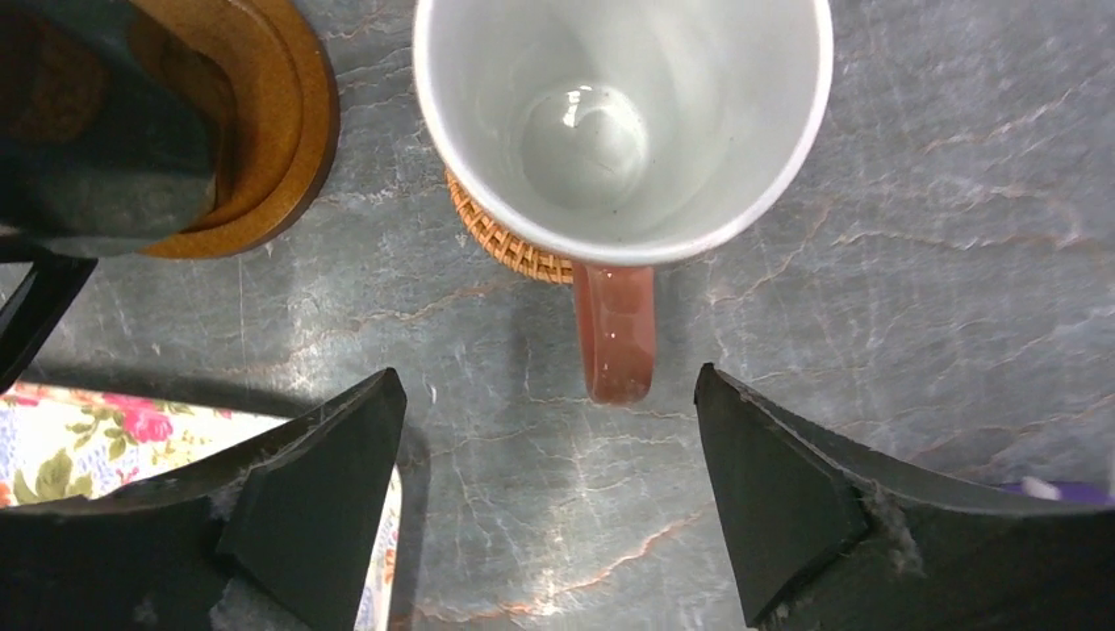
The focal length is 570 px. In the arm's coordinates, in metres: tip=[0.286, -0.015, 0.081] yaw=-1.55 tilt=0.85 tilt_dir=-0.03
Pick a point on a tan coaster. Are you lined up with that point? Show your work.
Tan coaster: pixel (517, 259)
Spot straight below the gripper: (540, 352)
Error right in the image ≈ -0.008 m
Error up in the image ≈ 0.035 m
Image right, in the arm's axes = (cos(yaw), sin(yaw)) = (cos(-1.55), sin(-1.55)) = (0.021, -1.000)
Image up, in the arm's axes = (-sin(yaw), cos(yaw)) = (1.000, 0.021)
Move = error right × image right + error up × image up = -0.008 × (0.021, -1.000) + 0.035 × (1.000, 0.021) = (0.035, 0.009) m
Target = tip + move = (0.286, -0.015) + (0.035, 0.009) = (0.321, -0.006) m
Length of the move = √(0.035² + 0.009²) = 0.036 m
Lined up (within 0.02 m)? 0.036 ≥ 0.02, so no
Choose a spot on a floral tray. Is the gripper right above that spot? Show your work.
Floral tray: pixel (87, 441)
Spot straight below the gripper: (540, 352)
Error right in the image ≈ -0.171 m
Error up in the image ≈ -0.032 m
Image right, in the arm's axes = (cos(yaw), sin(yaw)) = (cos(-1.55), sin(-1.55)) = (0.021, -1.000)
Image up, in the arm's axes = (-sin(yaw), cos(yaw)) = (1.000, 0.021)
Move = error right × image right + error up × image up = -0.171 × (0.021, -1.000) + (-0.032) × (1.000, 0.021) = (-0.036, 0.170) m
Target = tip + move = (0.286, -0.015) + (-0.036, 0.170) = (0.250, 0.155) m
Length of the move = √((-0.036)² + 0.170²) = 0.174 m
Lined up (within 0.02 m)? 0.174 ≥ 0.02, so no
